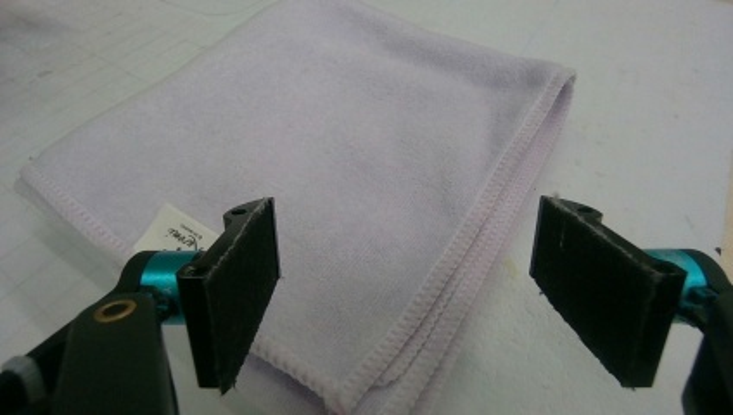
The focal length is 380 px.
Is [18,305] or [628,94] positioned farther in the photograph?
[628,94]

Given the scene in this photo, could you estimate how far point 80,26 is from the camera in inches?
11.33

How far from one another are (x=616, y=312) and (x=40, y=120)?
11.43 inches

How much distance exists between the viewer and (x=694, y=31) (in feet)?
0.86

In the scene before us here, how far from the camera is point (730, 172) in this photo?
18.4 centimetres

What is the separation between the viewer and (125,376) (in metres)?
0.05

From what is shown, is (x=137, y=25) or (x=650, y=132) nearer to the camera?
(x=650, y=132)

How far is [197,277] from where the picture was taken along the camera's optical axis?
0.217 feet

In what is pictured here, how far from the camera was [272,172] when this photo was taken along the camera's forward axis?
0.19 m

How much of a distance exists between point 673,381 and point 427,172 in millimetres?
122

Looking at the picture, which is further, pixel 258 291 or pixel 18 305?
pixel 18 305

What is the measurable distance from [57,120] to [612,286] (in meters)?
0.28

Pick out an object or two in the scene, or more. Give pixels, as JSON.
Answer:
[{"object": "small white label", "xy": [177, 232]}]

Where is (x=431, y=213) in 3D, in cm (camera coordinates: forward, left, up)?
(17.2, -3.0, -0.3)

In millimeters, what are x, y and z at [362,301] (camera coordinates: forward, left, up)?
(148, 1, -37)

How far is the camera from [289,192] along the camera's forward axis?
0.18 metres

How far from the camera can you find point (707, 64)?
0.24 meters

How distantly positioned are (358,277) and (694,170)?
176 mm
